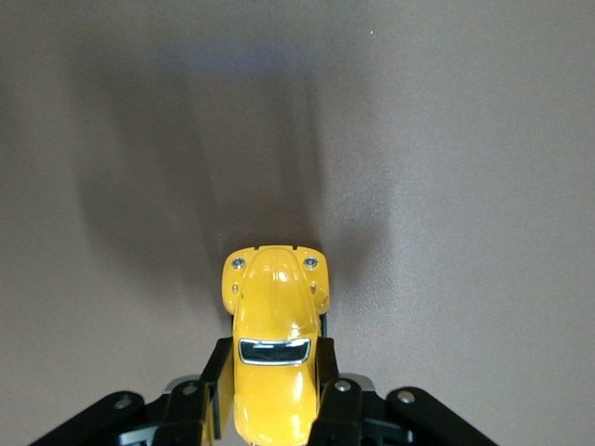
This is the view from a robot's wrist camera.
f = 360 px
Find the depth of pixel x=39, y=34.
It's roughly 14.7 cm from the lens.

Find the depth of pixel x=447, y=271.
It's roughly 16.6 cm from the lens.

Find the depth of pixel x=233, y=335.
It's roughly 14.6 cm from the lens.

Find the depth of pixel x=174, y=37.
It's roughly 14.6 cm from the lens.

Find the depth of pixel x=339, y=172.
It's roughly 15.7 cm from the lens.

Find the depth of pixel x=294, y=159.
It's roughly 15.7 cm from the lens.

